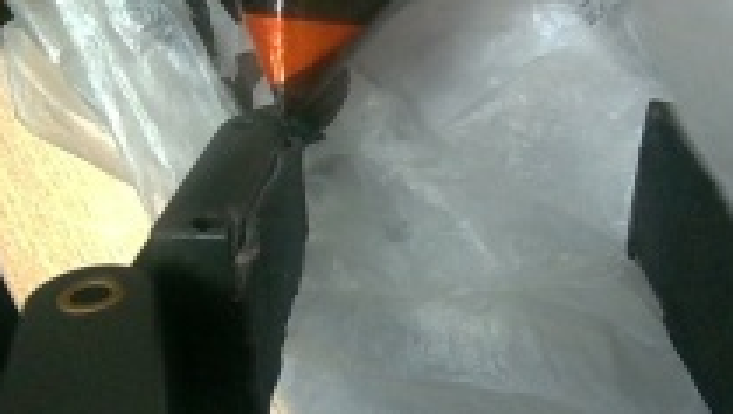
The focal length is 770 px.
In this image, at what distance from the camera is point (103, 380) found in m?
0.061

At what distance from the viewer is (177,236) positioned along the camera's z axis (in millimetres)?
73

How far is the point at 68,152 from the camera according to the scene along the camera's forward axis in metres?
0.162

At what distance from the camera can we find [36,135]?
16.4 centimetres

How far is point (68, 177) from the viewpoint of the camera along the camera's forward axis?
0.166m

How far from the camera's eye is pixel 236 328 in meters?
0.075

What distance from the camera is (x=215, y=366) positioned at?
0.076 meters

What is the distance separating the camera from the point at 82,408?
0.059m

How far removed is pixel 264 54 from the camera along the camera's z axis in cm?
10.7
